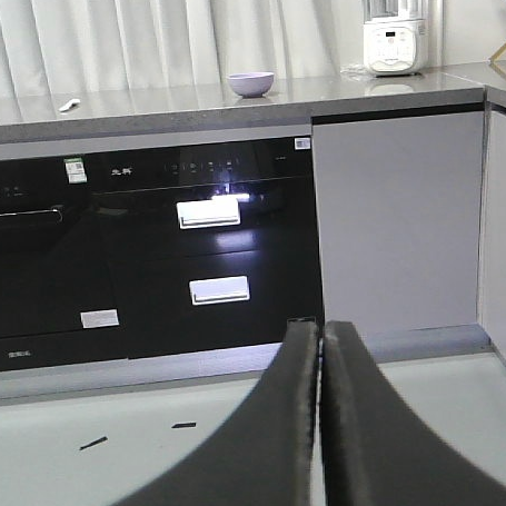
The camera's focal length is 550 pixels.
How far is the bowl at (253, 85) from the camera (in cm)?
150.2
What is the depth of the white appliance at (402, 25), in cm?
170.3
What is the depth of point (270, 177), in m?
1.486
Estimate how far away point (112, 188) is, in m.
1.462
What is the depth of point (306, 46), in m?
1.976
